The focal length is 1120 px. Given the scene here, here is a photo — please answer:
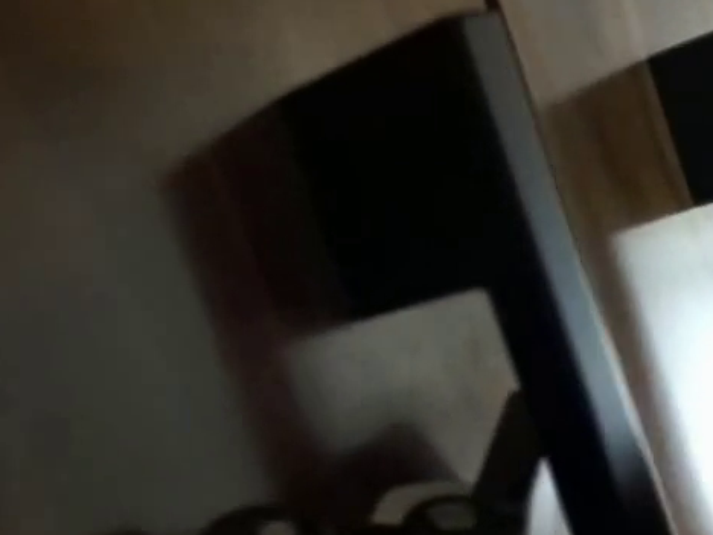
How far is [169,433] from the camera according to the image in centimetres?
13.2

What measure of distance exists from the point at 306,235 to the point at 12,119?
0.137ft

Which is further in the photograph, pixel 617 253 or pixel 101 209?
pixel 617 253

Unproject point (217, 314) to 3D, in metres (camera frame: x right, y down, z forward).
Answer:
(-0.017, 0.006, 0.141)

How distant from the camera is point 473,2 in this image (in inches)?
7.58

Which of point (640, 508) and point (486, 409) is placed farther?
point (486, 409)

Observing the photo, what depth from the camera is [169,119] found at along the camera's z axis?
14.4 cm

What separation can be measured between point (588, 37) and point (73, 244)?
123 mm

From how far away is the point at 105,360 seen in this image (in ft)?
0.42

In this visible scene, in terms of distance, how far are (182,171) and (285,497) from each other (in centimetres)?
4.3

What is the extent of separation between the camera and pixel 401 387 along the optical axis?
6.28 inches

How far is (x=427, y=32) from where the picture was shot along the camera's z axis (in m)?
0.14

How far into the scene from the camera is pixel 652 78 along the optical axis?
231 millimetres

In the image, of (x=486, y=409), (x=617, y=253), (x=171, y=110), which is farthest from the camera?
(x=617, y=253)

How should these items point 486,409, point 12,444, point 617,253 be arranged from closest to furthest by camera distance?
point 12,444 → point 486,409 → point 617,253

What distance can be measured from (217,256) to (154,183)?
12mm

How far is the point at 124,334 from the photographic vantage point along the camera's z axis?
13.2 cm

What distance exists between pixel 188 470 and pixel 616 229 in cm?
10.6

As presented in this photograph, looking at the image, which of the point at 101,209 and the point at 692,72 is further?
the point at 692,72

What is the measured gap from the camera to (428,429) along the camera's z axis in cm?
16.1

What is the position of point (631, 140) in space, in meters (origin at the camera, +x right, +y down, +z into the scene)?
(0.055, -0.025, 0.219)

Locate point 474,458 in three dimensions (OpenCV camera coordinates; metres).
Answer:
(0.018, 0.029, 0.167)
